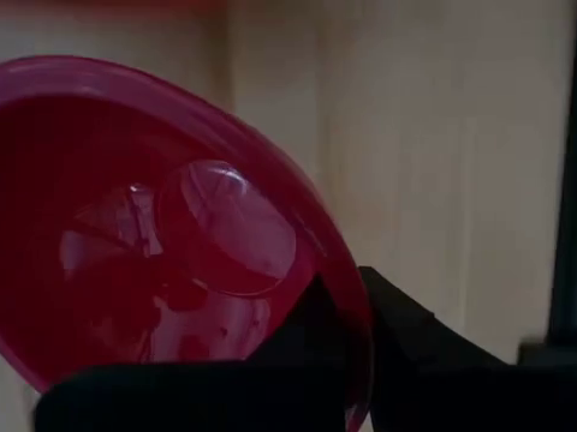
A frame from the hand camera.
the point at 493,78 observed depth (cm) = 21.5
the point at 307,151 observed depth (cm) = 22.4
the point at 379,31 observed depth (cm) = 21.1
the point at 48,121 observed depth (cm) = 10.9
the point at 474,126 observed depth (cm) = 22.0
